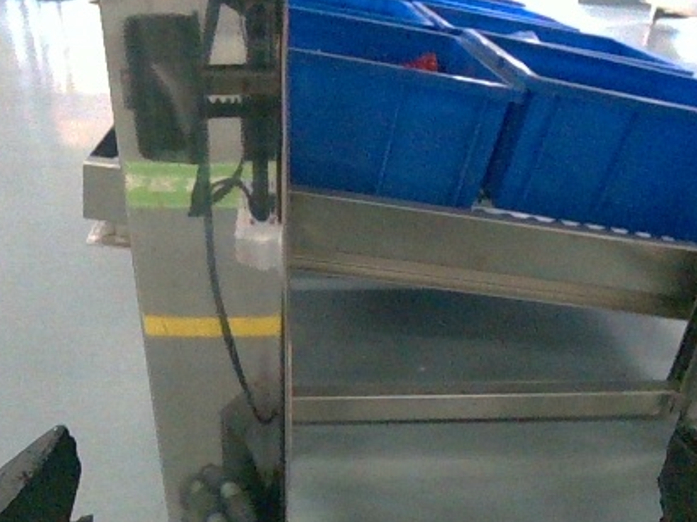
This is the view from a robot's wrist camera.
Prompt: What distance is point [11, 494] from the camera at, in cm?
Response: 7.7 cm, roughly.

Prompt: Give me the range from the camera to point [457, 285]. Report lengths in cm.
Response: Its depth is about 89.5 cm.

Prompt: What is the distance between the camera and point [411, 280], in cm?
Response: Somewhere near 88.6 cm.

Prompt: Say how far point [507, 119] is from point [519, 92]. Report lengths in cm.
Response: They're about 6.0 cm apart.

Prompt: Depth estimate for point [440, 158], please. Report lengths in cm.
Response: 86.4 cm, roughly.

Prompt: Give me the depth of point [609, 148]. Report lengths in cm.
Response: Depth: 88.3 cm.

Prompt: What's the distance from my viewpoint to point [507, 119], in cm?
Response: Estimated at 88.2 cm.

